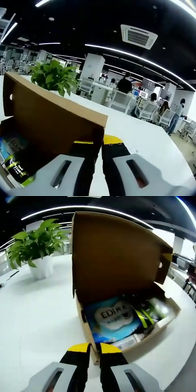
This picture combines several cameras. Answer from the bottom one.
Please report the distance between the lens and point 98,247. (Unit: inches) Roughly 6.0 in.
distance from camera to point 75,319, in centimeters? Roughly 23.8 cm.
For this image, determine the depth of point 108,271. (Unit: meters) Roughly 0.197 m.
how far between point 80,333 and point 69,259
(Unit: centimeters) Roughly 68.8 cm.
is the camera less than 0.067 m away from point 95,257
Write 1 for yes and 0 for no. 0
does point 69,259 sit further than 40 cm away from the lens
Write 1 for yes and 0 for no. 1
